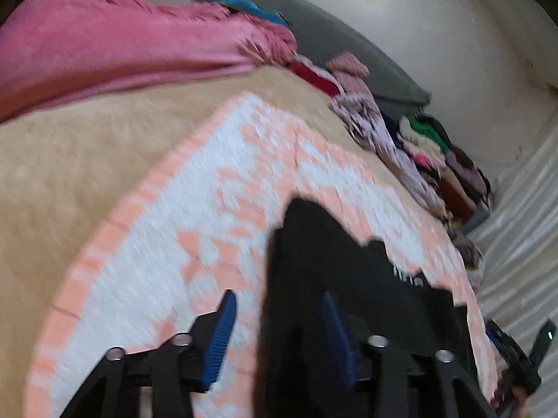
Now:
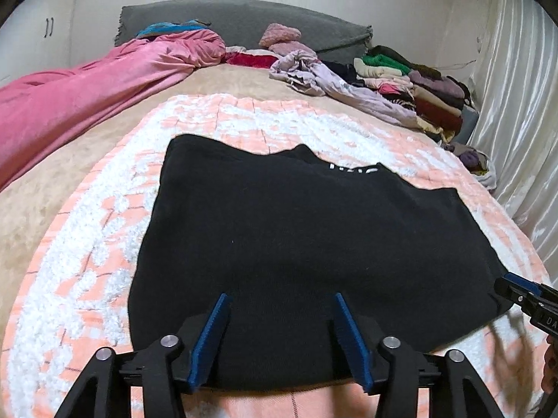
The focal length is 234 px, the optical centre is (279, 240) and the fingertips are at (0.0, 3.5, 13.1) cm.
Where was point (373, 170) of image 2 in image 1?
[419, 281]
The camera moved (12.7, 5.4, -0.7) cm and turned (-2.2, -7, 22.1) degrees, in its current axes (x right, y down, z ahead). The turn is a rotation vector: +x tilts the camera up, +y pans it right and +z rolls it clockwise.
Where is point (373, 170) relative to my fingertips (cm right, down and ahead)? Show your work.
Same point in image 1: (419, 281)
Lens distortion: too large to triangulate
Depth by eye: about 28.2 cm
Right of the camera: about 12.5 cm
Down from the camera: about -9.3 cm
From the fingertips = (right, down, depth) - fingertips = (12.5, -9.3, 28.2) - (0.0, 3.5, 13.1) = (12.5, -12.8, 15.1) cm
Between the fingers? no
